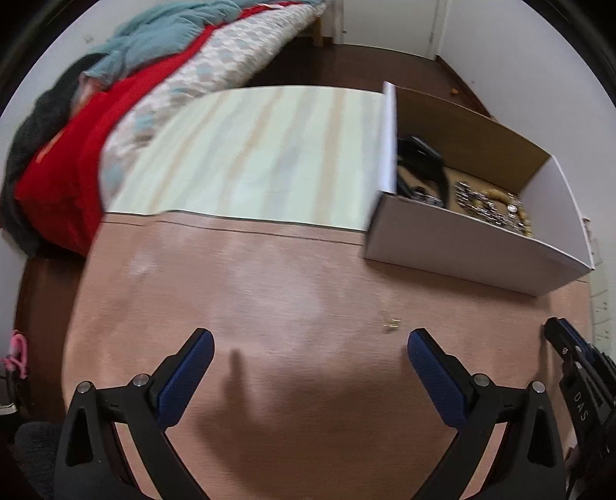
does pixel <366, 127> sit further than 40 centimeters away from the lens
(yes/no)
No.
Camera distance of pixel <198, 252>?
16.4 centimeters.
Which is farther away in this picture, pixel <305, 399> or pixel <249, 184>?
Pixel <249, 184>.
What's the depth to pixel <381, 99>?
23.7 centimeters.
